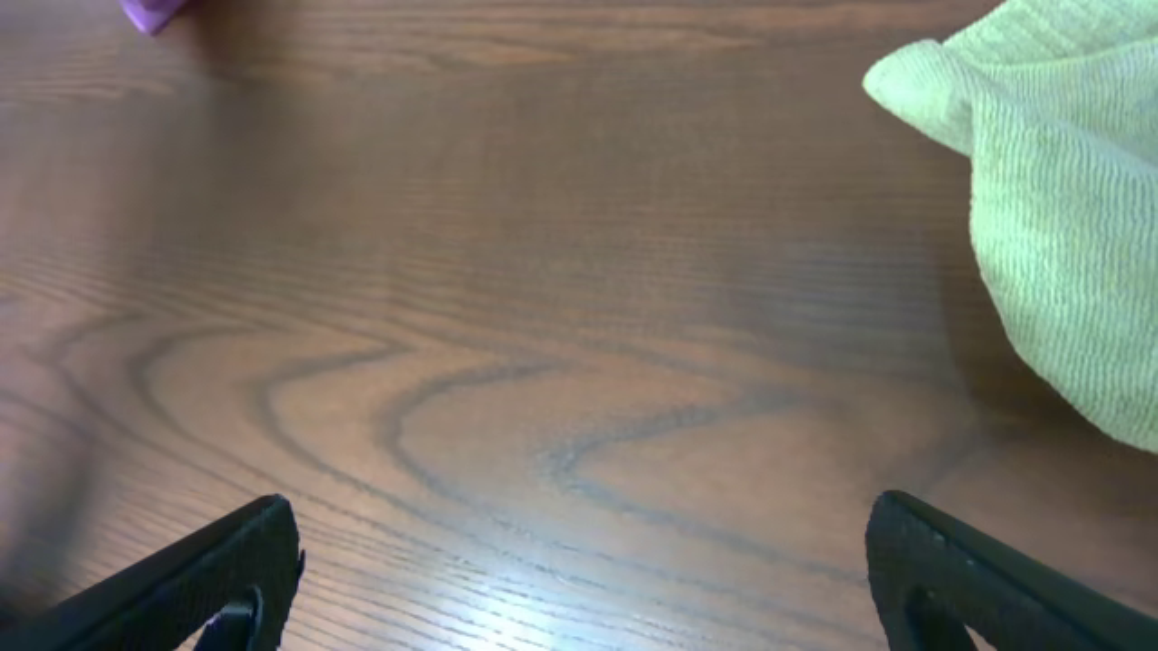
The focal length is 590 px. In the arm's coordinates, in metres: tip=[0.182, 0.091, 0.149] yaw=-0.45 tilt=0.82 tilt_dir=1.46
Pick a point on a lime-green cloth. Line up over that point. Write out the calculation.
Lime-green cloth: pixel (1079, 187)
Going straight down, the gripper lands at: (707, 532)
Gap right in the image ≈ 0.129 m
Gap up in the image ≈ 0.101 m
Image right, in the arm's axes = (cos(yaw), sin(yaw)) = (cos(-0.45), sin(-0.45)) = (0.900, -0.435)
Image up, in the arm's axes = (-sin(yaw), cos(yaw)) = (0.435, 0.900)
Move = gap right * image right + gap up * image up = 0.129 * (0.900, -0.435) + 0.101 * (0.435, 0.900) = (0.160, 0.035) m
New position = tip + move = (0.182, 0.091) + (0.160, 0.035) = (0.342, 0.126) m
Distance to move = sqrt(0.160^2 + 0.035^2) = 0.164 m
Already lined up (within 0.02 m)? 0.164 >= 0.02, so no
